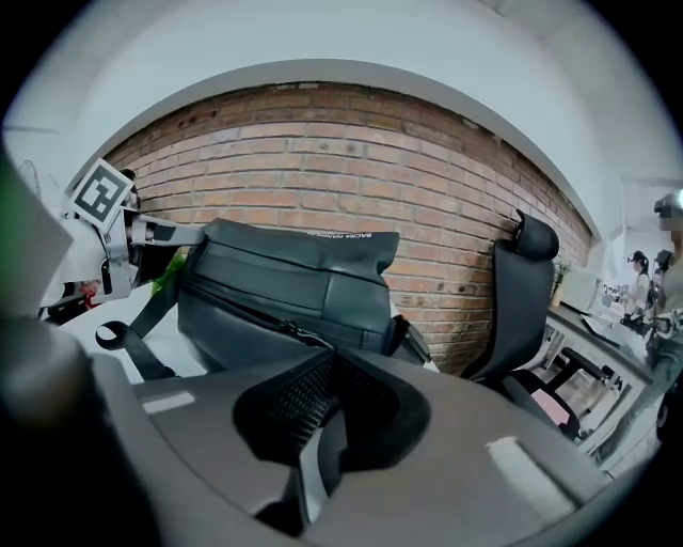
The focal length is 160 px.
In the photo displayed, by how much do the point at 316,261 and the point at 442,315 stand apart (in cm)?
63.6

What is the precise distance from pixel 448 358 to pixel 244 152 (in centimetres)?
119.0

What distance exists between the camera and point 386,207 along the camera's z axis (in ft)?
1.54

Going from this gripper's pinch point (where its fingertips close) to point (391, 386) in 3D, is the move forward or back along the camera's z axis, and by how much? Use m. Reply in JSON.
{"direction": "back", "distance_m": 0.044}

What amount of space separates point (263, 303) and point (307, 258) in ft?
0.20

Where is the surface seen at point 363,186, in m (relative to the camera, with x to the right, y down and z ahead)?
(0.069, -0.255, 0.452)

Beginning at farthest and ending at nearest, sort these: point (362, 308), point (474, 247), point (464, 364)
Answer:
1. point (464, 364)
2. point (474, 247)
3. point (362, 308)

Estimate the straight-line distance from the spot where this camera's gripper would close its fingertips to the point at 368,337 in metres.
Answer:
0.03

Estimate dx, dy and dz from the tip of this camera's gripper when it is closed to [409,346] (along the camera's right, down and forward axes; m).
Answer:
(0.061, 0.006, 0.007)

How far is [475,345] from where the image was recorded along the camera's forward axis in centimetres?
62.8

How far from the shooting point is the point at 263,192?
448 millimetres

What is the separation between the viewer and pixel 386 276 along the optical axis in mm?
525

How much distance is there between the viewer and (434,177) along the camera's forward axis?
1.453ft

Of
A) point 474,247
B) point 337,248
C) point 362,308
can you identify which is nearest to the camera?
point 362,308

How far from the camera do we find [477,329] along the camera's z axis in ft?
1.97

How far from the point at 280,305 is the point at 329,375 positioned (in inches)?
2.84

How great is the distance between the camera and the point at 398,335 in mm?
117

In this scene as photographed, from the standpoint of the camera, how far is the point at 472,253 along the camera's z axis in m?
0.51

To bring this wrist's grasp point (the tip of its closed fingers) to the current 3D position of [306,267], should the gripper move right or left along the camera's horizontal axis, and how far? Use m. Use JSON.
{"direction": "left", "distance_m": 0.024}

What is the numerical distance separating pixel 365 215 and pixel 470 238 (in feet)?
1.33

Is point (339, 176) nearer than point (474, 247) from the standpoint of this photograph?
Yes

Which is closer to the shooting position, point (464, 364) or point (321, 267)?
point (321, 267)

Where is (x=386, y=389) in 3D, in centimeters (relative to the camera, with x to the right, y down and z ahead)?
(2.1, 5.5, 6.3)

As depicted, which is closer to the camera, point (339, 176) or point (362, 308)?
point (362, 308)

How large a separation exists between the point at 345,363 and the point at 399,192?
506 mm

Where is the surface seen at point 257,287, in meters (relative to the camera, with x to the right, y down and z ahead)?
(-0.081, 0.017, 0.147)

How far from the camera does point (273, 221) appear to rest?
472 millimetres
